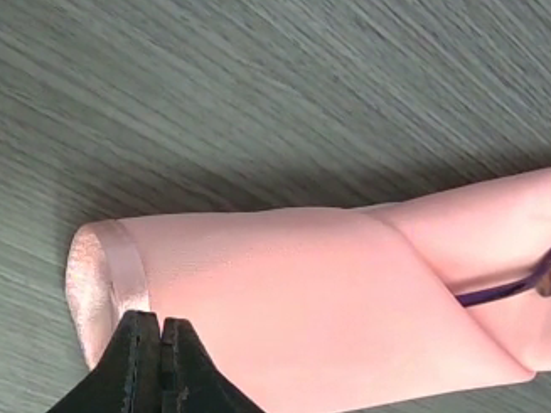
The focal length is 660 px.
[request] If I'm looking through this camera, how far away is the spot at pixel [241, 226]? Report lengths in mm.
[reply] 189
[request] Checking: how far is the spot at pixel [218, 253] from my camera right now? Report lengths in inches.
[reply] 7.2
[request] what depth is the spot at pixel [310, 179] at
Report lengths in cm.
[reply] 21.0
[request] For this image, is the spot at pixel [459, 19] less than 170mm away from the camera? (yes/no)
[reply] no
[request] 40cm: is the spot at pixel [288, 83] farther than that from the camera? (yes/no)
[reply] no
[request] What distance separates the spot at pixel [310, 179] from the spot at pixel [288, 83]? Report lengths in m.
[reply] 0.032
